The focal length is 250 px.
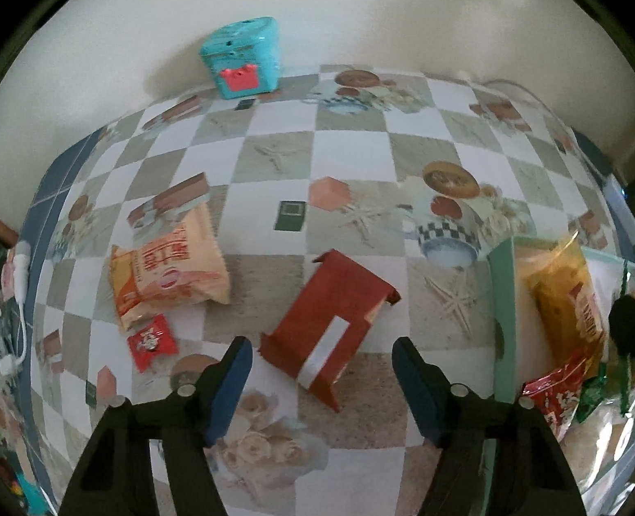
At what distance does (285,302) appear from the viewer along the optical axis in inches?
6.09

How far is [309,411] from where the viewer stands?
12.8 centimetres

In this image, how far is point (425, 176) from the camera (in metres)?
0.18

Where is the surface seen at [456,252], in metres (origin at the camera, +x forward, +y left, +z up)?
(0.159, -0.099, 0.005)

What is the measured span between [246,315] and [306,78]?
0.926ft

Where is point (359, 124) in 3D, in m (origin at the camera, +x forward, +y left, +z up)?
(0.213, -0.039, 0.127)

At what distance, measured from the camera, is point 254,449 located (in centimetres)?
11.9

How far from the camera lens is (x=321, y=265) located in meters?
0.14

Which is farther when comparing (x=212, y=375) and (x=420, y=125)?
(x=420, y=125)

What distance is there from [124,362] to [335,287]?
0.18 metres

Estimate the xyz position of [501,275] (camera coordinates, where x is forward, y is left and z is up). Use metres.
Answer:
(0.135, -0.123, -0.009)

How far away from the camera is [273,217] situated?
0.586ft

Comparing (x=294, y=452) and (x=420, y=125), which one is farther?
(x=420, y=125)

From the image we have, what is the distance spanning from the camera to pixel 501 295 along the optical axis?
0.436ft

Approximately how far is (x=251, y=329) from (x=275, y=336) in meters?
0.04

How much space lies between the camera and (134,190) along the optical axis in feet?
0.69

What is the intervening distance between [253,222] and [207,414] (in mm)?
139

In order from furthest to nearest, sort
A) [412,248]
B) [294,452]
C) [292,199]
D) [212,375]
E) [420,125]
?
[420,125] → [292,199] → [412,248] → [294,452] → [212,375]

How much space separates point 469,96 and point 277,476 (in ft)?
1.41

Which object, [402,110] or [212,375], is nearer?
[212,375]

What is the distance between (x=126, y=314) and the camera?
13.6 centimetres

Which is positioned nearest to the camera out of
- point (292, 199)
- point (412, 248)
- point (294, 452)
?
point (294, 452)
